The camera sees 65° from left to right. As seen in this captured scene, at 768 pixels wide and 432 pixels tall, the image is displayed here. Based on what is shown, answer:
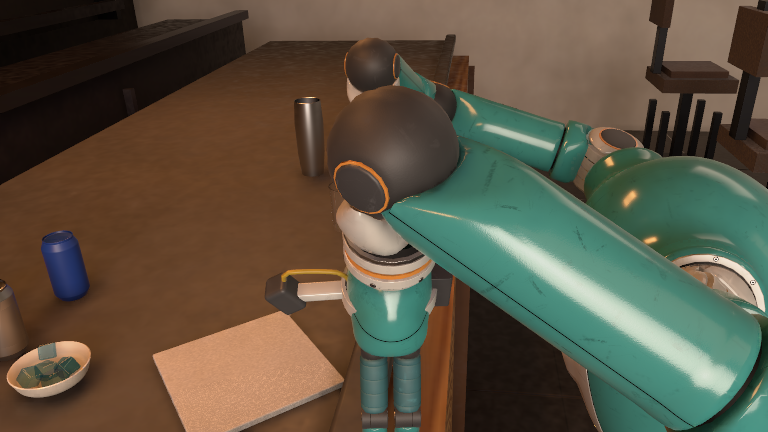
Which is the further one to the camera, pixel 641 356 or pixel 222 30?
pixel 222 30

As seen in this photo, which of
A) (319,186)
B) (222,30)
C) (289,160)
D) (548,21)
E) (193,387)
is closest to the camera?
(193,387)

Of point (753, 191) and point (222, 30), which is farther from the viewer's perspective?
point (222, 30)

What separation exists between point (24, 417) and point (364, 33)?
449.3 centimetres

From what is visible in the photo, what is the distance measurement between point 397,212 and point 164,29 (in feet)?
11.777

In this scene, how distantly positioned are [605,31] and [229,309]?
4.432 meters

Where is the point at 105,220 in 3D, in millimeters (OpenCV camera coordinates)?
(-647, 10, 1411)

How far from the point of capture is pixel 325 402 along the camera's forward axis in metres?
0.843

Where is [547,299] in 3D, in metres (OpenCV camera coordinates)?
(0.079, 0.040, 0.292)

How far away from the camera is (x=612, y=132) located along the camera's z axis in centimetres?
103.8

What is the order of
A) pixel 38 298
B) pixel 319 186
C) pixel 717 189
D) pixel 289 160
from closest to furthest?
1. pixel 717 189
2. pixel 38 298
3. pixel 319 186
4. pixel 289 160

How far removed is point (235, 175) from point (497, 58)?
12.068 ft

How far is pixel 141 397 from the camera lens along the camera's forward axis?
33.92 inches

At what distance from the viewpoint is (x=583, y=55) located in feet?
15.709

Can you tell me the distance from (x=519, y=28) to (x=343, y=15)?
1.408 m

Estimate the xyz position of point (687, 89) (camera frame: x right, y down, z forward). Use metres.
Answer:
(1.559, -0.650, 3.117)

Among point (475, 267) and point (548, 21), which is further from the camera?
point (548, 21)

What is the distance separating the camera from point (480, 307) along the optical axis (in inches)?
106.21

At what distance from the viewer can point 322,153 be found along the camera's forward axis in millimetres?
1620

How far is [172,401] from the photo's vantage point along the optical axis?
847mm

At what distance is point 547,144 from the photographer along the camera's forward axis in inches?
40.79

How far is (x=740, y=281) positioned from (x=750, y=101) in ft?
5.982

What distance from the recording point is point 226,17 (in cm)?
352.0
